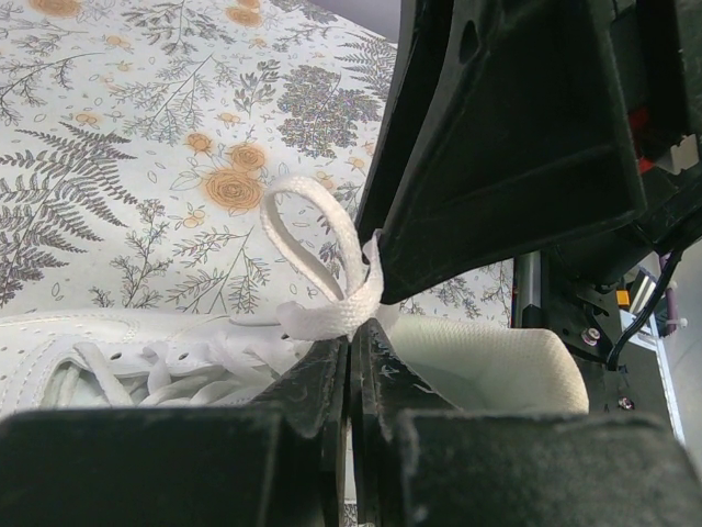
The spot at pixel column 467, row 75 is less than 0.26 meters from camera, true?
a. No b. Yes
b
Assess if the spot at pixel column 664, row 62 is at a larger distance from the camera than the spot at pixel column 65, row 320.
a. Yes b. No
b
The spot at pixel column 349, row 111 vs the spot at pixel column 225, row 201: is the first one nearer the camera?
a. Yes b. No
b
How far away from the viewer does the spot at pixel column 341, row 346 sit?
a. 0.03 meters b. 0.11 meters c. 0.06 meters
b
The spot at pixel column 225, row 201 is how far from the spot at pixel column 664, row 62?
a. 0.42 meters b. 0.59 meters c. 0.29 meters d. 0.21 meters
c
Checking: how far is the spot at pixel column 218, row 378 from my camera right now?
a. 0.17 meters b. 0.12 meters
a
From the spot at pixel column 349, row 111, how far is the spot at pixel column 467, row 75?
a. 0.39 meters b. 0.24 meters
a
